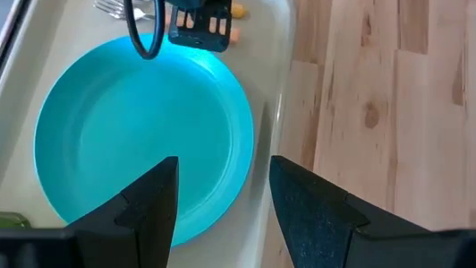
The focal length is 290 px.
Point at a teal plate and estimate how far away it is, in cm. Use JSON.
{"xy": [134, 111], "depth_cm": 36.5}
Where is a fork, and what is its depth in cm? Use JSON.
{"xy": [106, 4], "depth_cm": 41.1}
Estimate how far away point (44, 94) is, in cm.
38.0
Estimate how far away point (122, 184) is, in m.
0.34
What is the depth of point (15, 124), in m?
0.37
